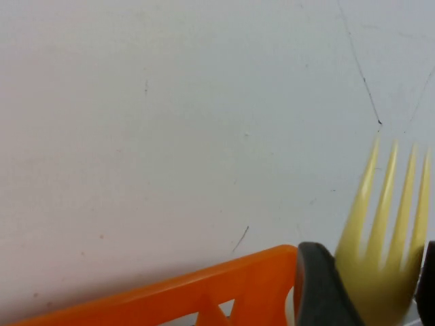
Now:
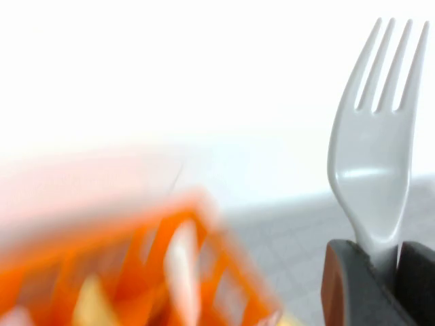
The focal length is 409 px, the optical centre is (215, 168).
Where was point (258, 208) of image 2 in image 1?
hidden
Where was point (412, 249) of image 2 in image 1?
on the gripper
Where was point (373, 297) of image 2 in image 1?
on the gripper
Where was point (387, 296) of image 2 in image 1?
on the gripper
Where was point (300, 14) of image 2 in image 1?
[397, 13]
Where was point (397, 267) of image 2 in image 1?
on the gripper
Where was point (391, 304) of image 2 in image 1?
on the gripper
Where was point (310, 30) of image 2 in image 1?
[409, 37]
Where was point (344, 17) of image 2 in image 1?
out of view
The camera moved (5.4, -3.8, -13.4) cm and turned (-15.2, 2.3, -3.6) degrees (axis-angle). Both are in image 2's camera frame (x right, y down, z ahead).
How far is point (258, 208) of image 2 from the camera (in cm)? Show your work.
Match in image 1: hidden, so can't triangulate
Depth by eye ≈ 64.9 cm
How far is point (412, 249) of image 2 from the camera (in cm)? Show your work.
Match in image 1: it moves with the camera, so can't triangulate
Depth by eye ≈ 10.4 cm
